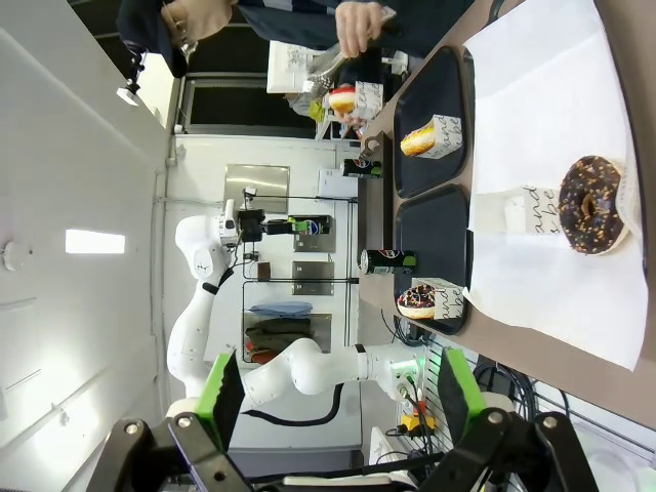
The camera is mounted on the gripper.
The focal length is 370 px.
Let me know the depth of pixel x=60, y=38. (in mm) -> Maybe 1919 mm.
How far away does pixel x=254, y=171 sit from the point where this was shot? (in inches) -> Roughly 169.2 in from the viewpoint.
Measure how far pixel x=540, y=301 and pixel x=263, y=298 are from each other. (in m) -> My estimate is 3.826 m.
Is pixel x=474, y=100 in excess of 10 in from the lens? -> yes
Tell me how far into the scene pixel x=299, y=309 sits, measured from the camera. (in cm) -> Approximately 405.7 cm.
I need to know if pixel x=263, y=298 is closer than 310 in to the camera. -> yes
